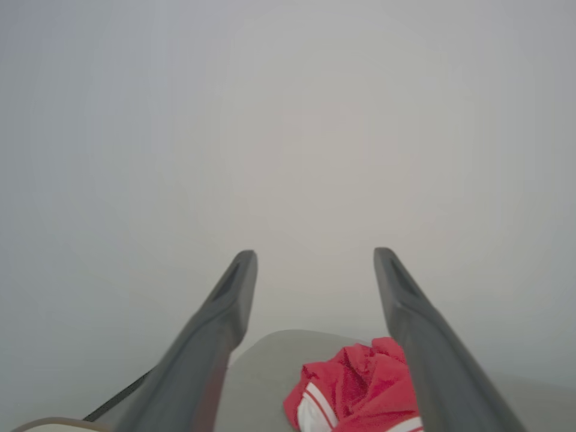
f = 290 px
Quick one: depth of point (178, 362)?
Depth: 64mm.
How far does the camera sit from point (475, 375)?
Roughly 55mm from the viewpoint.
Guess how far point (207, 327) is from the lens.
Point (207, 327) sits about 73mm away.
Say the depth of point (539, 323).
I'd say 461mm.
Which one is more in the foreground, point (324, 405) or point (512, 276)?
Point (324, 405) is nearer.
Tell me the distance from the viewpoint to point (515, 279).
449mm or so.
